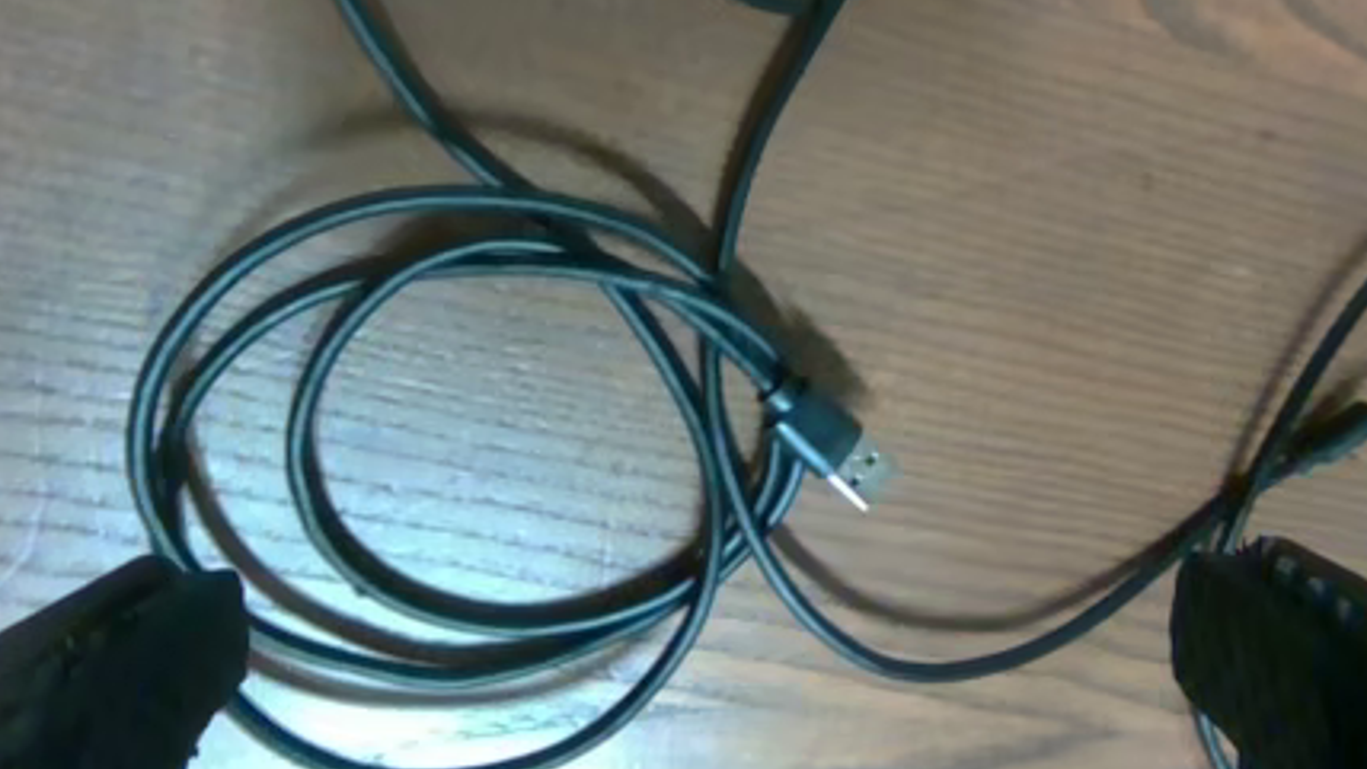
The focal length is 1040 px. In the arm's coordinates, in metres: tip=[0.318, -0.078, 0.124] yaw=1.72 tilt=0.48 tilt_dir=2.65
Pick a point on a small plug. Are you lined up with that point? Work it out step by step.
Small plug: at (822, 432)
Spot straight below the gripper: (519, 346)
Gap right in the picture ~ 0.065 m
Gap up in the picture ~ -0.021 m
Picture right, in the arm's axes = (cos(yaw), sin(yaw)) = (cos(1.72), sin(1.72)) = (-0.149, 0.989)
Picture up, in the arm's axes = (-sin(yaw), cos(yaw)) = (-0.989, -0.149)
Move = gap right * picture right + gap up * picture up = 0.065 * (-0.149, 0.989) + (-0.021) * (-0.989, -0.149) = (0.011, 0.067) m
New position = tip + move = (0.318, -0.078) + (0.011, 0.067) = (0.329, -0.011) m
Length of the move = sqrt(0.011**2 + 0.067**2) = 0.068 m
Lined up (within 0.02 m)? 0.068 >= 0.02, so no
